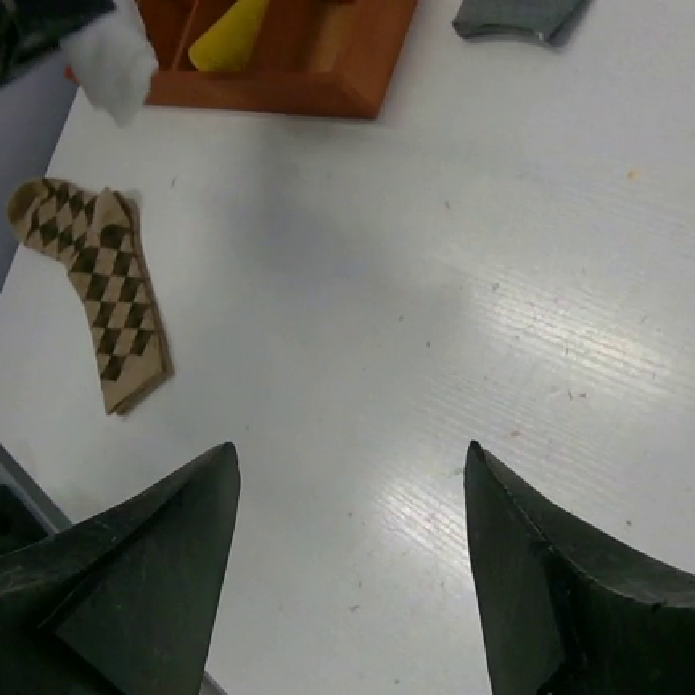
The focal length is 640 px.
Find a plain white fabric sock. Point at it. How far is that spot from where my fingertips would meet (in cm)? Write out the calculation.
Where the fingertips would meet: at (349, 461), depth ≈ 14.9 cm
Plain white fabric sock: at (110, 55), depth ≈ 38.2 cm
Ahead = object depth - fingertip depth = 38.2 - 14.9 = 23.3 cm
Right of the fingertips ≈ -15.4 cm
Down from the fingertips ≈ -21.8 cm
Distance = √(ahead² + right² + down²) = √(23.3² + (-15.4)² + (-21.8)²) = 35.4 cm
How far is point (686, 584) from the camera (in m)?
0.07
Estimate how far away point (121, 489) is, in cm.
52.3
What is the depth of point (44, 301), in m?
0.64
